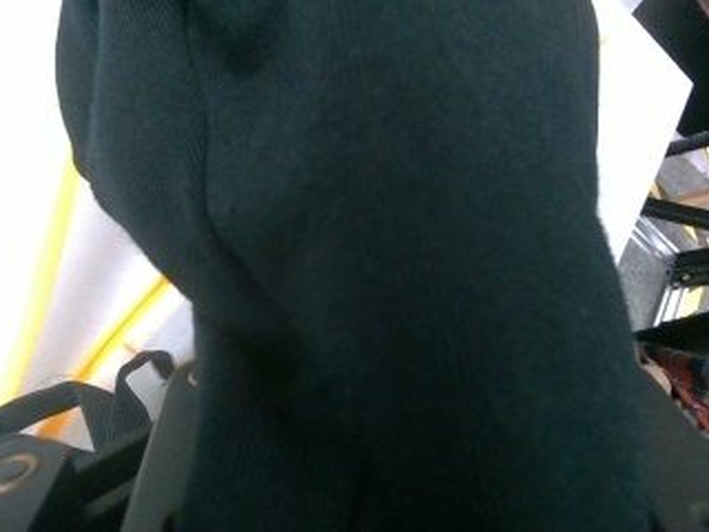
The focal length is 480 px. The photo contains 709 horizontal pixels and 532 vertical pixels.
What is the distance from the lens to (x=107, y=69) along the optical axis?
6.6 centimetres

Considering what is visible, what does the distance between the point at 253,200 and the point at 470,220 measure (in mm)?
26

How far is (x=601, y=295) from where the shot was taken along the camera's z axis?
0.058 m

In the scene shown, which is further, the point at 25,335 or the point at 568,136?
the point at 25,335

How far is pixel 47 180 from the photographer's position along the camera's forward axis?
0.191m

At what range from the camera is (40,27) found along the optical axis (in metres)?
0.198

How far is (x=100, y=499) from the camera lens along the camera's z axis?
0.071m

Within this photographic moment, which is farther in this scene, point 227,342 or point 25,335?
point 25,335

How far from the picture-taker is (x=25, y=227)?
0.608 feet

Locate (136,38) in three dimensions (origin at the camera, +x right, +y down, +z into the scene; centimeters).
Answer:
(-3.0, -3.1, 6.4)

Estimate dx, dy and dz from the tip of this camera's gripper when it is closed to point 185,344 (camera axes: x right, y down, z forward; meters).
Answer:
(-0.078, 0.026, 0.090)

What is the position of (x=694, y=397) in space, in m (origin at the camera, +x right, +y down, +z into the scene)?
(0.317, 0.123, 0.456)

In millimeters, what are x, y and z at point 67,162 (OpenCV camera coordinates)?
(-120, -43, 195)

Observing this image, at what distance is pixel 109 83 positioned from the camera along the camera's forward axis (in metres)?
0.065

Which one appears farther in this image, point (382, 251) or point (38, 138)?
point (38, 138)

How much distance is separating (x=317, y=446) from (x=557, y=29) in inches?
2.50

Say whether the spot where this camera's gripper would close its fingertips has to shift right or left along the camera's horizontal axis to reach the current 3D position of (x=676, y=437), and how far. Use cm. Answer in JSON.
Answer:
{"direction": "right", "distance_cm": 4.1}

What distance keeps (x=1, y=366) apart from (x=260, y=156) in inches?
6.94

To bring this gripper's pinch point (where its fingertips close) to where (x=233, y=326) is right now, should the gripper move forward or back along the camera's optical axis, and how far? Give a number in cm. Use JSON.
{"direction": "back", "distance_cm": 4.5}

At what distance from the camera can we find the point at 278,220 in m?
0.059

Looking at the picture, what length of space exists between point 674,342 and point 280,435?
571 millimetres

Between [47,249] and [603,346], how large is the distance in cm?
20.1

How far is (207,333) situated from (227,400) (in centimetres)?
1.1

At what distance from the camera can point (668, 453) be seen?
0.068 metres

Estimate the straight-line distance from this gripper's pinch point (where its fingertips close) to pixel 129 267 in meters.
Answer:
0.133
